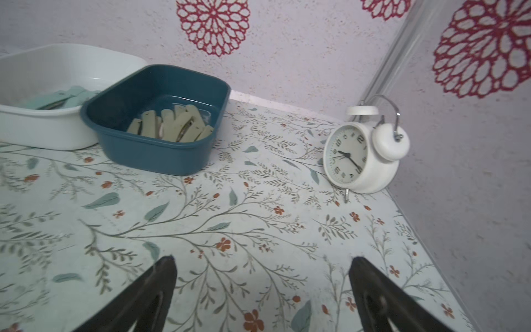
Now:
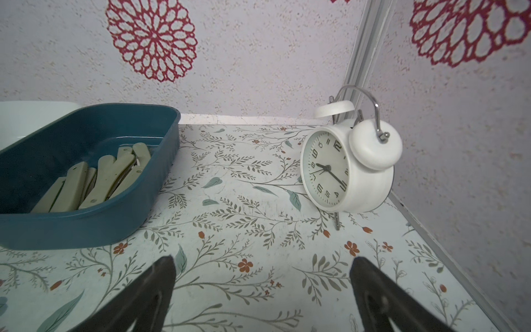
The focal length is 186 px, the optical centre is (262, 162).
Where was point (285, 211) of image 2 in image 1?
[307, 182]
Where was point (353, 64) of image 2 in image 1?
[378, 75]
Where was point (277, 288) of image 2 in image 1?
[301, 228]
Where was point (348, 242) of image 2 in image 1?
[353, 212]
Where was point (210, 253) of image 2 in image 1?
[253, 197]
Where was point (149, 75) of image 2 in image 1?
[200, 47]
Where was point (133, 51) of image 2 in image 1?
[191, 22]
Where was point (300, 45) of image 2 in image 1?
[336, 49]
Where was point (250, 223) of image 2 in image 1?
[281, 184]
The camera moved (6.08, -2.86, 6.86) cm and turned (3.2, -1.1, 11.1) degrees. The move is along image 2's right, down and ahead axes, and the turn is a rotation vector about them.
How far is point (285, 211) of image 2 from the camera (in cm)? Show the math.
Same point in image 1: (307, 182)
Lens distortion: small
Without the rotation = (307, 182) rotated by (-3.2, 1.1, -11.1) degrees = (315, 183)
Disparity in x = 315 - 285 = 30 px
Pixels from centre = 315 - 262 = 53 px
Depth = (focal length · move right - pixels from centre · move ahead) / disparity = (186 · 6.08 - 53 · 6.86) / 30 = (1130.88 - 363.58) / 30 = 767.3 / 30 = 25.6 cm
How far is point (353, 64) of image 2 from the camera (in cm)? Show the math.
Same point in image 1: (378, 75)
Lens distortion: small, but non-square pixels can throw off triangulation
Estimated depth ≈ 44.6 cm
